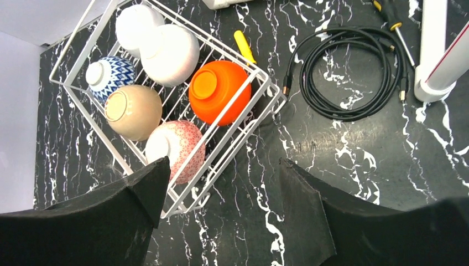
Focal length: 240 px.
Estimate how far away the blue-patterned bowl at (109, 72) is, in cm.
49.0
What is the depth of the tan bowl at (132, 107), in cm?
45.8
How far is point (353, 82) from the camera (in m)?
0.37
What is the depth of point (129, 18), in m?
0.48
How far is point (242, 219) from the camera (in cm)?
41.9
